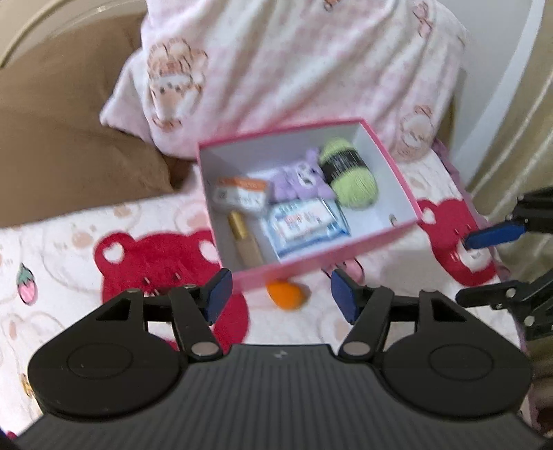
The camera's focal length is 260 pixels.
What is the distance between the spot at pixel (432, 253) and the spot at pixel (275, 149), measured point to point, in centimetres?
34.8 centimetres.
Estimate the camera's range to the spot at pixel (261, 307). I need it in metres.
0.356 metres.
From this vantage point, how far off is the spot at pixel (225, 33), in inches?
11.5 inches.
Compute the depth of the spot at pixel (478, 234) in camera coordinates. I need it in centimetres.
17.7 centimetres.
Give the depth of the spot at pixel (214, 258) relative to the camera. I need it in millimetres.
384 millimetres.
